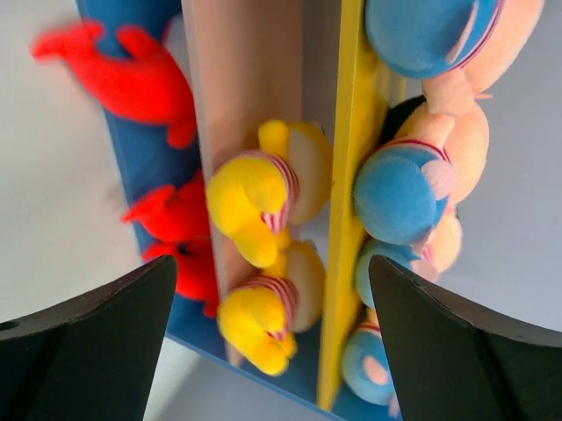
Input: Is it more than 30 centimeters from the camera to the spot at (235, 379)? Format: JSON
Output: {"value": true}
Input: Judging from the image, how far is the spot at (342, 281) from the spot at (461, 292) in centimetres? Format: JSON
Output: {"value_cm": 37.9}
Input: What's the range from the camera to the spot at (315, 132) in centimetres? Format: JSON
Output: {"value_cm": 38.1}
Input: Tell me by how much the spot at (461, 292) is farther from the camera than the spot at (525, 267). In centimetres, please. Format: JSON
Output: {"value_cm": 8.2}
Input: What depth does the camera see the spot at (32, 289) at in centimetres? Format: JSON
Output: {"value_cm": 34.1}
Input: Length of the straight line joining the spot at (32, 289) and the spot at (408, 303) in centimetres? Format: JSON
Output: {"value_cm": 37.6}
